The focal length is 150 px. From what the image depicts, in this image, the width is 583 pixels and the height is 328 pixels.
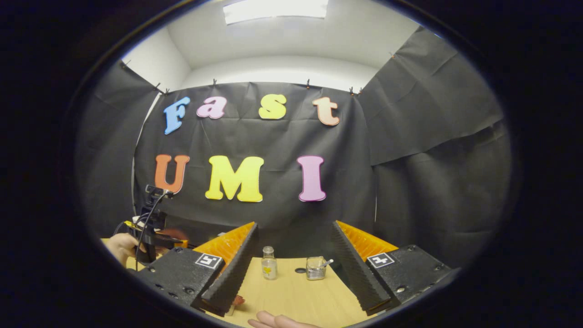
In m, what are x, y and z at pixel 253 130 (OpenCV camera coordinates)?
(-0.255, -0.272, 0.916)

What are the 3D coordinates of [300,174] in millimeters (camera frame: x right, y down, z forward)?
(49, 50, 863)

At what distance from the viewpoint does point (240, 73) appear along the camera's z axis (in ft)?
4.967

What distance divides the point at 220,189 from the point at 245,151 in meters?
0.311

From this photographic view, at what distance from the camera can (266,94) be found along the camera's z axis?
3.283 feet

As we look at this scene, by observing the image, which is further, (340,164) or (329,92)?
(329,92)

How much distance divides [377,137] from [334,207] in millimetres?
595

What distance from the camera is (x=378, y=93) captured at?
0.796 metres

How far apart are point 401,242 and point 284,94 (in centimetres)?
138.1

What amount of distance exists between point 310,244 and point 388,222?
1.606ft

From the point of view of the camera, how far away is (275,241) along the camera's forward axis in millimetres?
750

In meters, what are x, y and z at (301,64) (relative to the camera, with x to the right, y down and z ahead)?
(0.132, -1.669, 1.603)

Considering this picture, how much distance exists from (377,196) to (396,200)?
0.521 ft

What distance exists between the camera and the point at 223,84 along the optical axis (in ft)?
3.214

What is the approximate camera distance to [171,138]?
783mm

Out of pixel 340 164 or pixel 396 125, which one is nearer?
pixel 396 125

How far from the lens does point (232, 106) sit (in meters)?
0.938

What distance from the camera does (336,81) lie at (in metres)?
1.540

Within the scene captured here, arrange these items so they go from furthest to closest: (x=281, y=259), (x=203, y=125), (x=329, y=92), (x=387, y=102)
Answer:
(x=329, y=92) → (x=203, y=125) → (x=387, y=102) → (x=281, y=259)

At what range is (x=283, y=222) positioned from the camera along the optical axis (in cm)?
78.5

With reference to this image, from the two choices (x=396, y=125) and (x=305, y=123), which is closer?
(x=396, y=125)

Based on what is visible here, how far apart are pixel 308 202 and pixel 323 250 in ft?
1.223

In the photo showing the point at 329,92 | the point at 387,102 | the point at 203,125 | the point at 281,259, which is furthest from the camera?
the point at 329,92
